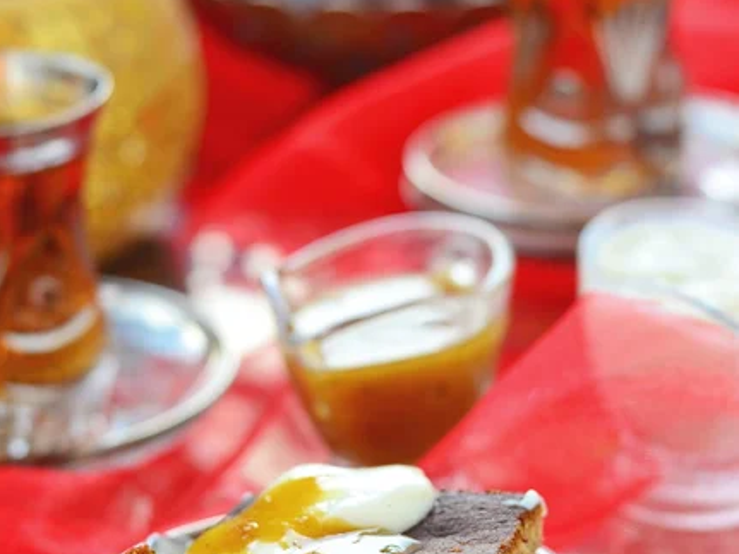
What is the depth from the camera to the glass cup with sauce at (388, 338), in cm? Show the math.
Edge pixels: (262, 282), (512, 282)
True span across the line of sight: about 5.7 cm
Span in the image = 512 - 262 = 250 px
Focal length: about 2460 px
Distance = focal length * true span / span in the image = 2460 * 5.7 / 250 = 56.1 cm
